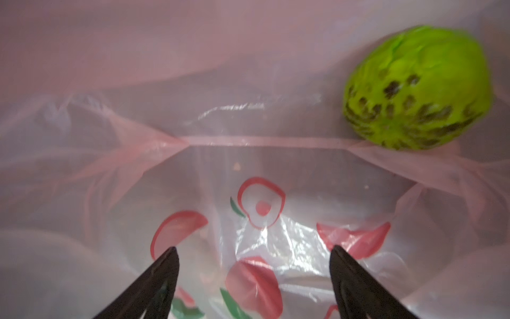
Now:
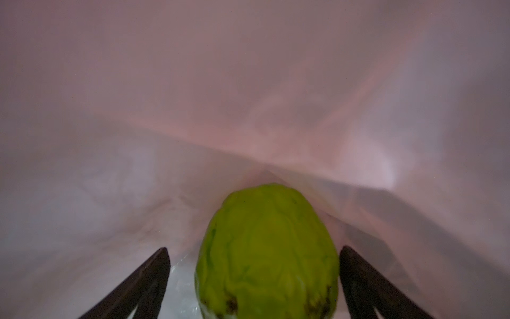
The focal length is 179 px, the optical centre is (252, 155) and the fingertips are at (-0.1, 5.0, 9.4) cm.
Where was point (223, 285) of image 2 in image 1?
[411, 68]
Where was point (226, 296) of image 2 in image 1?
[411, 73]
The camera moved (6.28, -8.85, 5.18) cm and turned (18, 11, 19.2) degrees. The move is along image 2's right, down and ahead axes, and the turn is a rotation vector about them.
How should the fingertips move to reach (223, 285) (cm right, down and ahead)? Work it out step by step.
Match in image 1: (411, 68)
Lens distortion: small, but non-square pixels can throw off triangulation
Estimated depth: about 7.7 cm
Right of the camera: about -1.2 cm
Down from the camera: about 5.3 cm
Offset = (right, down, depth) - fingertips = (-1.2, 5.3, 7.7) - (-0.1, 5.0, 9.4) = (-1.1, 0.3, -1.7) cm
Between the fingers? yes
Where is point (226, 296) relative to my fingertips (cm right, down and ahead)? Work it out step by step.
Match in image 1: (411, 73)
Lens distortion: small, but non-square pixels can throw off triangulation
Estimated depth: about 7.5 cm
Right of the camera: about -1.1 cm
Down from the camera: about 5.6 cm
Offset = (right, down, depth) - fingertips = (-1.1, 5.6, 7.5) - (-0.1, 5.0, 9.4) = (-1.0, 0.6, -1.9) cm
Between the fingers? yes
